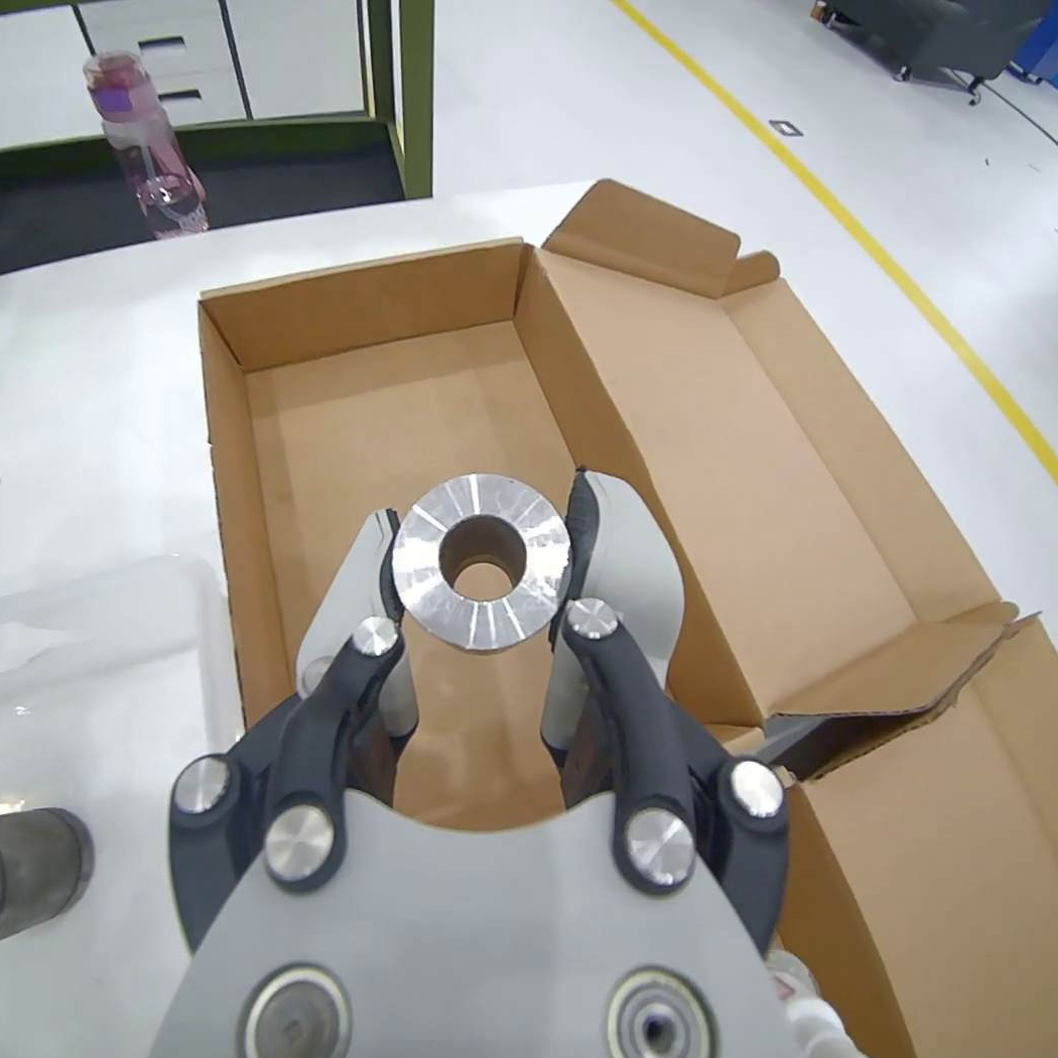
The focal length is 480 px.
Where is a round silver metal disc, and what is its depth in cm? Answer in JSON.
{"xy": [529, 526], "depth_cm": 10.9}
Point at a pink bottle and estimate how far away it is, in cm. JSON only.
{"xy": [135, 123], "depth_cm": 50.4}
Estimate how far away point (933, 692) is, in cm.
18.7
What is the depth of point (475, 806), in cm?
24.2
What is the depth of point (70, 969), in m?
0.20
